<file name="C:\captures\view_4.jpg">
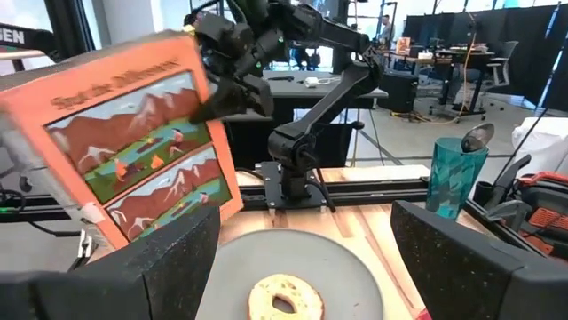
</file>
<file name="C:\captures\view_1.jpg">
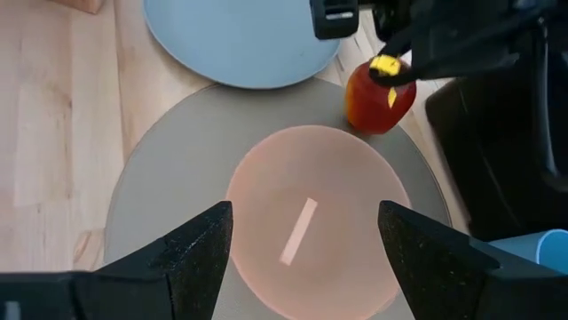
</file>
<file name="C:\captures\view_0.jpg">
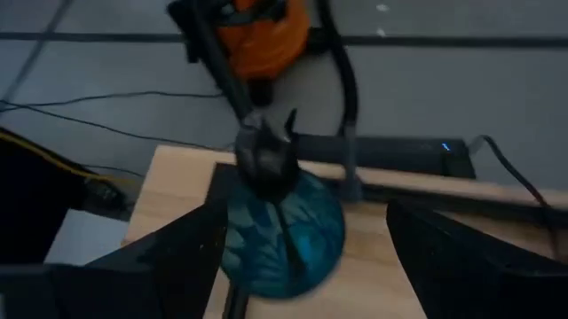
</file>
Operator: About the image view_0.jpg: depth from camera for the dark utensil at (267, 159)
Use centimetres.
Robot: 18.5 centimetres.
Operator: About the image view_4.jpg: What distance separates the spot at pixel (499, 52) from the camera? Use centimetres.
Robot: 390.9 centimetres.
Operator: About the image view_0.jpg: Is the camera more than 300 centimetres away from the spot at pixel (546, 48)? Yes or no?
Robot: No.
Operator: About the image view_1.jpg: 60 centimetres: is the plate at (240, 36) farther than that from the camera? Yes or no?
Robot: No.
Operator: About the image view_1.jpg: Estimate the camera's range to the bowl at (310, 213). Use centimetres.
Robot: 31.0 centimetres.
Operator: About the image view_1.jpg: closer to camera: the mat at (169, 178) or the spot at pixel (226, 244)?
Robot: The spot at pixel (226, 244).
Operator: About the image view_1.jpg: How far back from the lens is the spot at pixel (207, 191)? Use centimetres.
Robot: 30.0 centimetres.
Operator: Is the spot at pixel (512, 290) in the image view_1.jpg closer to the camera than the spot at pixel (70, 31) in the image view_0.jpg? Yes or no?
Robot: Yes.
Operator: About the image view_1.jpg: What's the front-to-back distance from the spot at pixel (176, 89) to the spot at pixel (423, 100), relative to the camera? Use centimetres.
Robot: 8.6 centimetres.
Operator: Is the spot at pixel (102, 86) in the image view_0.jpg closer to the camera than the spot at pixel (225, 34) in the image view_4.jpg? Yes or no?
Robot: No.
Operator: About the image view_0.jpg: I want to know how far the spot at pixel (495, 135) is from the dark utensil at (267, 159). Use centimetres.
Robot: 132.4 centimetres.
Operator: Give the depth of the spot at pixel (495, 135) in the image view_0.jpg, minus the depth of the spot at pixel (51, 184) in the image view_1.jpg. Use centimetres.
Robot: 90.1 centimetres.
